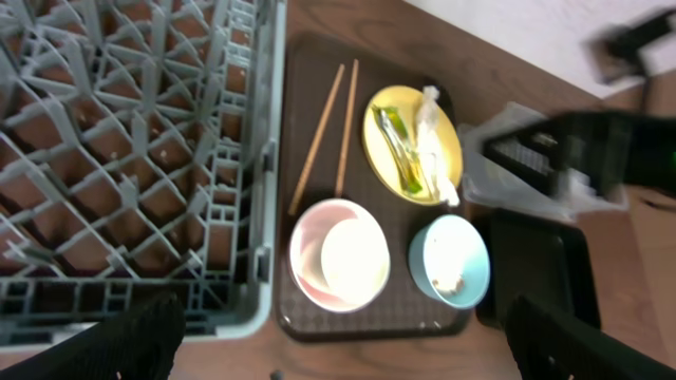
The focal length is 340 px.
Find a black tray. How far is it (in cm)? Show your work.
Pixel: (402, 315)
Opposite edges: (360, 50), (373, 338)
Size in the image = √((373 - 360)² + (338 - 50)²) = 288 px
Real size ≈ 40.5 cm
Distance from the camera = focal length · real size / size in the image = 340 · 40.5 / 288 = 47.8 cm
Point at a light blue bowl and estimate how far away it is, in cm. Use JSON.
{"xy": [449, 228], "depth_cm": 48.7}
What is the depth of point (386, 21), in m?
0.58
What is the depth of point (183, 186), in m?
0.34
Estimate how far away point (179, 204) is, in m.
0.34
